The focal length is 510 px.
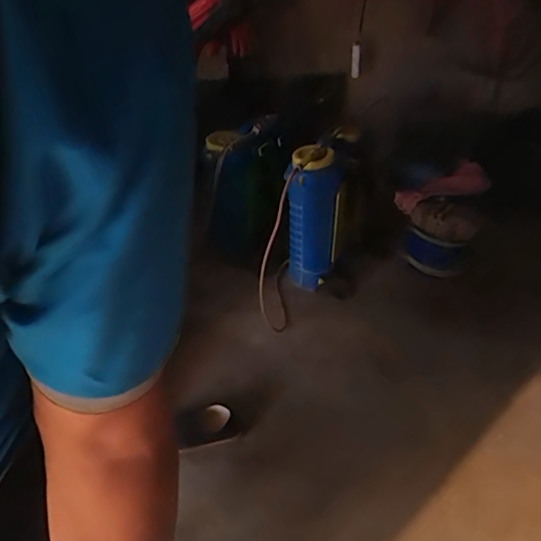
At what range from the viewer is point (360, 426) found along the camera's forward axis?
54.54 inches

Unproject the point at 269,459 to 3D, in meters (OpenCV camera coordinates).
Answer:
(-0.003, 0.490, 1.326)

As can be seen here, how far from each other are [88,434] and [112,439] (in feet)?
0.05

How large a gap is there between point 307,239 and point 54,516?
1.37m

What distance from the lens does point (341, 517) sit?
1.22 m

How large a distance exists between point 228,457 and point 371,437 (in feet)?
1.27

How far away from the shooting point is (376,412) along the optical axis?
1428 millimetres

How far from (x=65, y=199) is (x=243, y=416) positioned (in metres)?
1.30

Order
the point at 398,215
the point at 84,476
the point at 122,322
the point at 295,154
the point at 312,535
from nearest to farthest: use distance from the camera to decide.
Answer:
the point at 122,322, the point at 84,476, the point at 312,535, the point at 295,154, the point at 398,215

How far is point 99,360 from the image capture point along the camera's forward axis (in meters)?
0.27

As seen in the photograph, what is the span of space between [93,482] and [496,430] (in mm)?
1343

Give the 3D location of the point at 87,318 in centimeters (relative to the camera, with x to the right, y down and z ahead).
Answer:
(-8.8, 2.3, 24.7)

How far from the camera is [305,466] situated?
1304 millimetres

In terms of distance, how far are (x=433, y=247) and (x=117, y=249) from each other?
1702 mm

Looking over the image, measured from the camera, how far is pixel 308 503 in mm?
1251

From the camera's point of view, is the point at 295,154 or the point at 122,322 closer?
the point at 122,322

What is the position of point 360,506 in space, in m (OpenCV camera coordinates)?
(0.217, 0.570, 1.234)

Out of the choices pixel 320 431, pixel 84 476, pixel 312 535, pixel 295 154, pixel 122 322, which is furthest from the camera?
pixel 295 154

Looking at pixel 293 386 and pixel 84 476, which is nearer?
pixel 84 476

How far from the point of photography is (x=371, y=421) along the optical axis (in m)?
1.40

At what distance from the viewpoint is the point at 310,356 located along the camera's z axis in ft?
5.05

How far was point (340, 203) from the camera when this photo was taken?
1.56m

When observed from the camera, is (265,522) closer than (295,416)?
Yes
